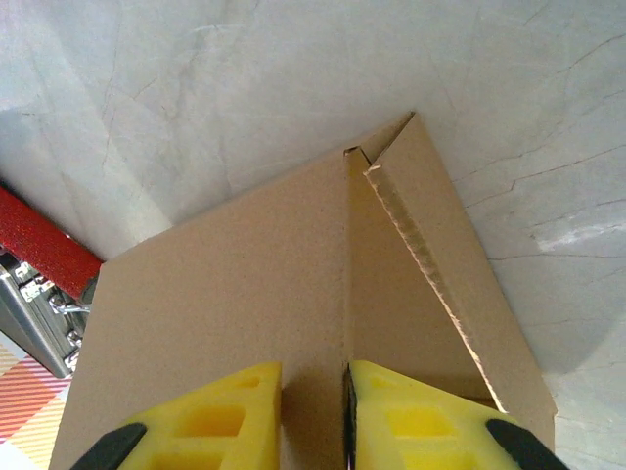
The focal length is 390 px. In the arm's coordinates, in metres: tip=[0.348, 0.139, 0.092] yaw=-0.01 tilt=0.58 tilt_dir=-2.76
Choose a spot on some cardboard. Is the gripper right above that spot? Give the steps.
Cardboard: at (334, 264)
Where the gripper would land: (314, 381)
Offset right in the picture ≈ -0.006 m (measured parallel to the ground, though from here the point appears right of the landing spot)
Offset up in the picture ≈ 0.019 m
Picture right, in the arm's axes = (cos(yaw), sin(yaw)) = (cos(-0.01), sin(-0.01)) = (1.000, -0.010)
Picture up, in the arm's axes = (-sin(yaw), cos(yaw)) = (0.010, 1.000)
Move = offset right × picture right + offset up × picture up = -0.006 × (1.000, -0.010) + 0.019 × (0.010, 1.000) = (-0.006, 0.019) m
Goal = tip + move = (0.348, 0.139) + (-0.006, 0.019) = (0.342, 0.158) m
Length of the move = √((-0.006)² + 0.019²) = 0.01992 m
Lined up (within 0.02 m)? 0.01992 < 0.02, so yes
